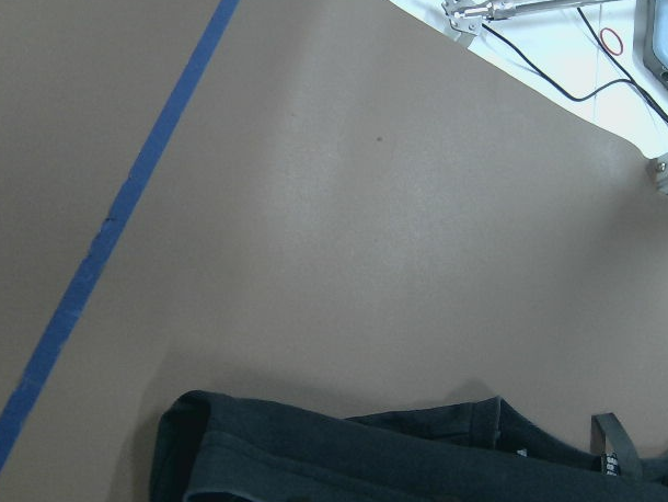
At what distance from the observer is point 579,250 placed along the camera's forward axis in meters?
0.38

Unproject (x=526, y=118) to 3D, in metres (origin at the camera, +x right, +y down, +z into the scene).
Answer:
(0.150, -0.103, 0.396)

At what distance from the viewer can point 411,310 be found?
305 mm

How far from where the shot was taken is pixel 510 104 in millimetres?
394

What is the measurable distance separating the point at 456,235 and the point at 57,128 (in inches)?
9.41

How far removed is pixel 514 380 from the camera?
1.045 ft

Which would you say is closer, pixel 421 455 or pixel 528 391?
pixel 421 455

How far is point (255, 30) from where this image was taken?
12.64 inches

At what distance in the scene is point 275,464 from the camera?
216 millimetres

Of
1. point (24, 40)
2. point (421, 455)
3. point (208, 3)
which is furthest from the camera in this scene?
point (208, 3)

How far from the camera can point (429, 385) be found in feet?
0.97

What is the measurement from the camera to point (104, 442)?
0.735 ft

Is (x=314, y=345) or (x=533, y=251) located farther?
(x=533, y=251)

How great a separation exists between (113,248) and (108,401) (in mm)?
72

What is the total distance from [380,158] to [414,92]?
2.54 inches

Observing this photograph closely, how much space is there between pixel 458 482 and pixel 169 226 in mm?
191

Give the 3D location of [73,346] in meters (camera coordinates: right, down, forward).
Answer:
(-0.117, 0.043, 0.231)

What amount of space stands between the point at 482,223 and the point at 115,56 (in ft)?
0.81

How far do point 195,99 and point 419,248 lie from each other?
6.33 inches

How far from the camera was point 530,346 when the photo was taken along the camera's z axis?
33.1cm

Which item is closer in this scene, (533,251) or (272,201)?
(272,201)

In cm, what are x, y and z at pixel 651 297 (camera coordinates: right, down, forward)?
(24.5, 3.6, 39.1)

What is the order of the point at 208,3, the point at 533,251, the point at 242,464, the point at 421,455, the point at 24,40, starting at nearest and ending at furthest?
the point at 242,464
the point at 421,455
the point at 24,40
the point at 208,3
the point at 533,251
